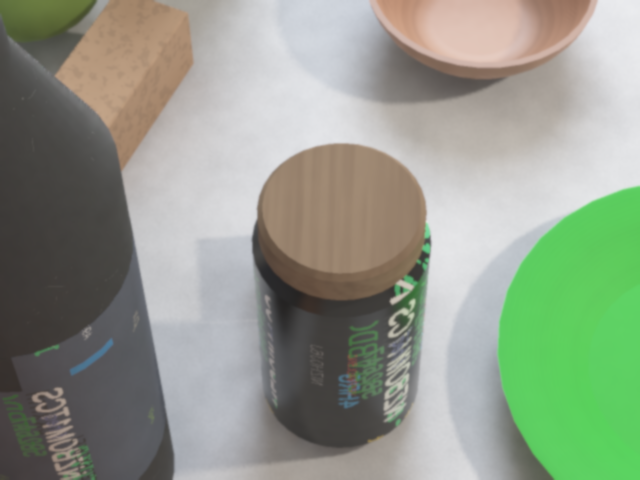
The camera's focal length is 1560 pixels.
### Who's farther from the camera here, the jar @ <341, 292> or point <607, 331>?
[A] the jar @ <341, 292>
[B] point <607, 331>
[B] point <607, 331>

### From where this photo was taken, how far away is point <552, 245>?
[A] 34.8 centimetres
[B] 10.6 centimetres
[C] 19.2 centimetres
[D] 63.2 centimetres
[D] 63.2 centimetres

### What depth does the camera see point <82, 166> at?
[A] 9.5 centimetres
[B] 20.1 centimetres
[C] 89.6 centimetres
[D] 42.5 centimetres
[D] 42.5 centimetres

### how far is the jar @ <341, 292> from point <82, 166> in real life
[A] 5.6 centimetres
[B] 11.5 centimetres
[B] 11.5 centimetres

